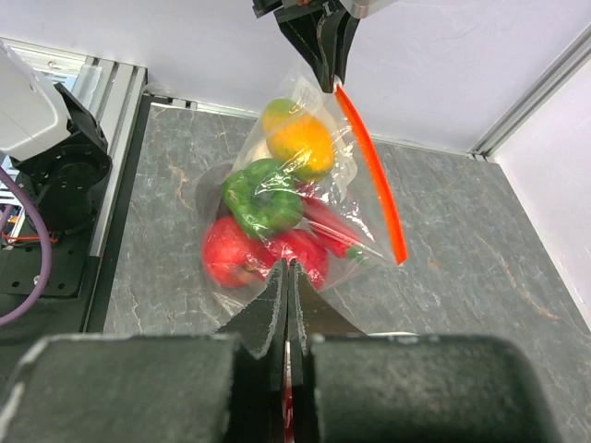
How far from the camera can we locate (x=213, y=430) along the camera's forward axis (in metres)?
0.030

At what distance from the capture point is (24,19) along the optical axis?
20.93 inches

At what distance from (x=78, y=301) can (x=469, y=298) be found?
0.514 metres

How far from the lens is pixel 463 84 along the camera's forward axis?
0.691 meters

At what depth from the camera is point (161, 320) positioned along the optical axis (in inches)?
15.25

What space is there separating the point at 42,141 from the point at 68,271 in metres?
0.151

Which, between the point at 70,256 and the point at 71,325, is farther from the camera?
the point at 70,256

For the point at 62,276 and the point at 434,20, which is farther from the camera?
the point at 434,20

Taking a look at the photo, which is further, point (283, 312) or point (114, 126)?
point (114, 126)

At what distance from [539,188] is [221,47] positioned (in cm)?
65.0

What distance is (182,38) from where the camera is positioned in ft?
1.884

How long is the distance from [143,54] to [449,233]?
588 mm

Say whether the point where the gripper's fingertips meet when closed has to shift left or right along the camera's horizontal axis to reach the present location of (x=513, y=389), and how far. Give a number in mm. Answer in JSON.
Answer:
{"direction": "right", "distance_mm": 21}

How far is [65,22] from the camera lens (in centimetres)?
53.9

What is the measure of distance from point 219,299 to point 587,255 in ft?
2.007

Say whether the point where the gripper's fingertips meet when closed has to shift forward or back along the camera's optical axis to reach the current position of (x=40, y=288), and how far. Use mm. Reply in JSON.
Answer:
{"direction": "forward", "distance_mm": 183}

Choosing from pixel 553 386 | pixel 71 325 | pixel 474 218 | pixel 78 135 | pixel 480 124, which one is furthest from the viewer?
pixel 480 124

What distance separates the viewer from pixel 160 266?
42.2 centimetres

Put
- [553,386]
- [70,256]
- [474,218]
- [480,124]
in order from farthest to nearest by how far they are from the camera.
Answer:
[480,124] → [474,218] → [553,386] → [70,256]

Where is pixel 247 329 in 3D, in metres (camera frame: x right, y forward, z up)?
(-0.011, 0.082, -0.024)

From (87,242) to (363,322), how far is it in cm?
34.2

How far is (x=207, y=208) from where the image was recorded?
0.486m

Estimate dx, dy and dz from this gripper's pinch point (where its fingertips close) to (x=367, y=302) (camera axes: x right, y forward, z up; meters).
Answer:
(0.099, 0.329, -0.085)

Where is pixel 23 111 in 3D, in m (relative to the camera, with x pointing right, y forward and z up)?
(-0.203, 0.268, 0.084)

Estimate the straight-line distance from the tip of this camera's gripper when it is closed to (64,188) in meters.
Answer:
0.284

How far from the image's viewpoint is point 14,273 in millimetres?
360

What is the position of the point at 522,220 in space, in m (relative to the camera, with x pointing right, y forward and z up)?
(0.438, 0.685, 0.004)
